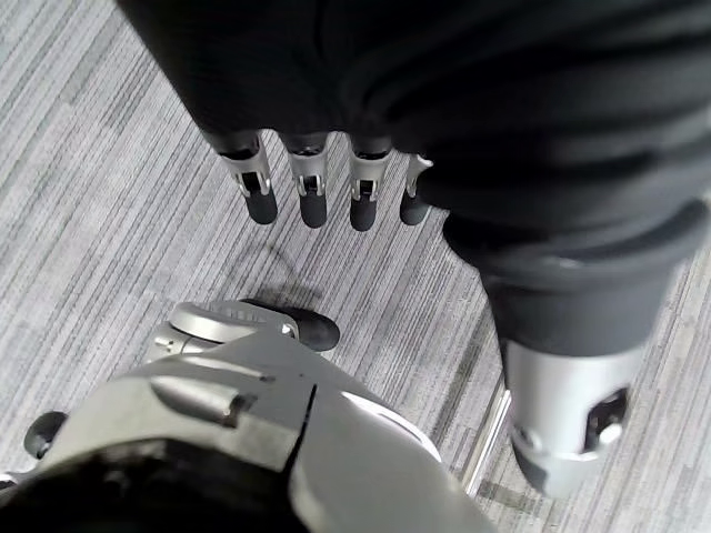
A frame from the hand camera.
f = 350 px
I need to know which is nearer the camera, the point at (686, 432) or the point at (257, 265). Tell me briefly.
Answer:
The closer one is the point at (257, 265).
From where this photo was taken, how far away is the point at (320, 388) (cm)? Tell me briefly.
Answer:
The camera is 12.4 centimeters from the point at (320, 388).
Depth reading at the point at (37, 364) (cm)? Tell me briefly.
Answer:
Close to 49.8 centimeters.
